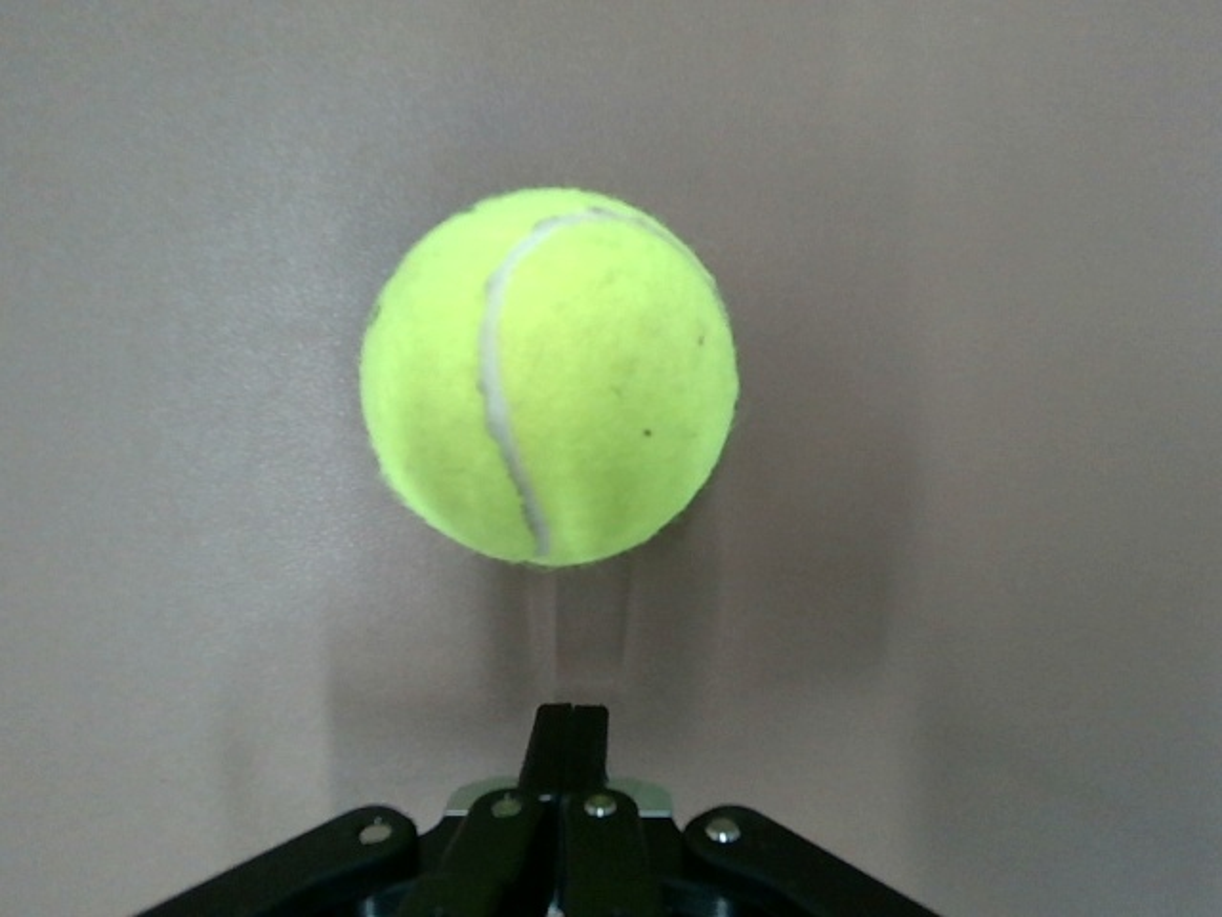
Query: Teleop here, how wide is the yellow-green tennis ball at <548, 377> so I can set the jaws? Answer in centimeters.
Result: 6.4 cm
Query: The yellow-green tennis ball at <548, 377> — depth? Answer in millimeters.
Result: 112 mm
